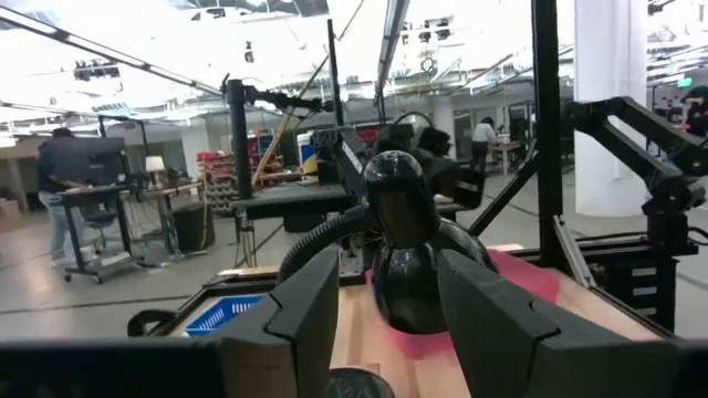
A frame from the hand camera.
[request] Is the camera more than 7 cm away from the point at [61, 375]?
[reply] No.
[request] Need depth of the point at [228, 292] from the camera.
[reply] 87.2 cm.
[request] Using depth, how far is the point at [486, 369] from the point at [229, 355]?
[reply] 6.0 cm.
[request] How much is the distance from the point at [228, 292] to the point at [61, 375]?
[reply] 90.7 cm.
